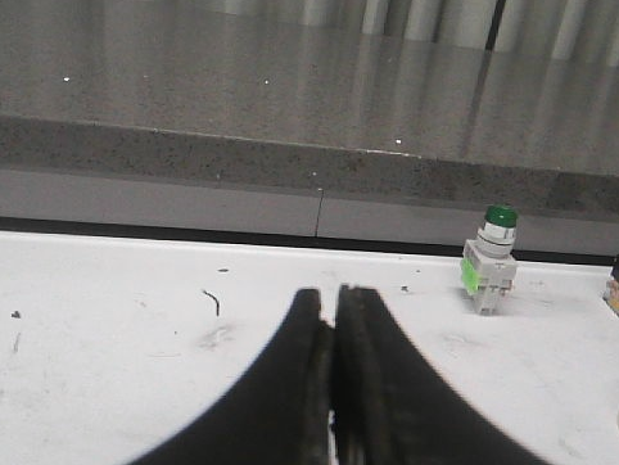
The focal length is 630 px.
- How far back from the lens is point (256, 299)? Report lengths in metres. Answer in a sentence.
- The depth of point (256, 299) is 0.472 meters.
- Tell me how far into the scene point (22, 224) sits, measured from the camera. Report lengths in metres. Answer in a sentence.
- Point (22, 224) appears at a camera distance of 0.520 meters.
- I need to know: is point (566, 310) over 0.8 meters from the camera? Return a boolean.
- False
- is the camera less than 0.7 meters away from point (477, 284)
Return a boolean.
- True
